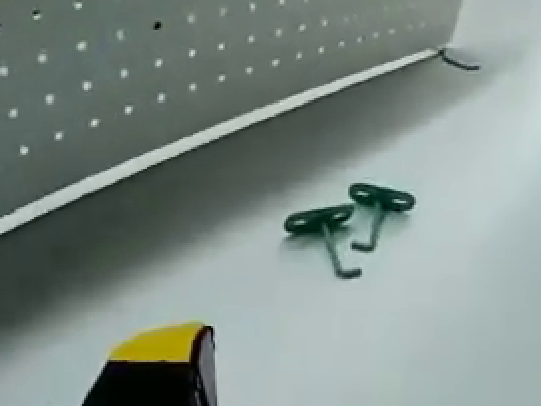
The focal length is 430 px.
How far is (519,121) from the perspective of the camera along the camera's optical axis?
374mm

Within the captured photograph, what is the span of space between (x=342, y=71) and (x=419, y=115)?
0.282ft

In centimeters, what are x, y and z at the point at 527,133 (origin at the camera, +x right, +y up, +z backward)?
(24.9, 6.4, -35.7)

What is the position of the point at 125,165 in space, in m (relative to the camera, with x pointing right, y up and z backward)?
(-0.111, 0.023, -0.310)

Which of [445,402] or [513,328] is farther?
[513,328]

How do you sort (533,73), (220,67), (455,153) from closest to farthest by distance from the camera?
(220,67), (455,153), (533,73)

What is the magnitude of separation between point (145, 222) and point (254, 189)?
79 millimetres

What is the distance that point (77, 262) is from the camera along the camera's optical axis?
24.5cm

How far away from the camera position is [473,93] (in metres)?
0.415

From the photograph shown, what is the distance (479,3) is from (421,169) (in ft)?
2.018

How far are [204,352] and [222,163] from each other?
0.220 meters

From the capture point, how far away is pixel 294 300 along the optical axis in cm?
23.3

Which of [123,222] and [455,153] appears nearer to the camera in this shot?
[123,222]

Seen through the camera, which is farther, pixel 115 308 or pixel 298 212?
pixel 298 212

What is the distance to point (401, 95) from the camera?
401 millimetres

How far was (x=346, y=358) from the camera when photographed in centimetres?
20.6

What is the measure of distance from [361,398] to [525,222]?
18.4 cm

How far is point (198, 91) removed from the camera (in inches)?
11.91

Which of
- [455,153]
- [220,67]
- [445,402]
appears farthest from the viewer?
[455,153]

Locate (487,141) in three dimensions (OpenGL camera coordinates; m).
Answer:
(0.195, 0.053, -0.347)

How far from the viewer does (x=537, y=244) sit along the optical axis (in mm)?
254

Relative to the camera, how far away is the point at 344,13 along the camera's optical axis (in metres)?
0.346

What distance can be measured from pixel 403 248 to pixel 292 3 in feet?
0.657
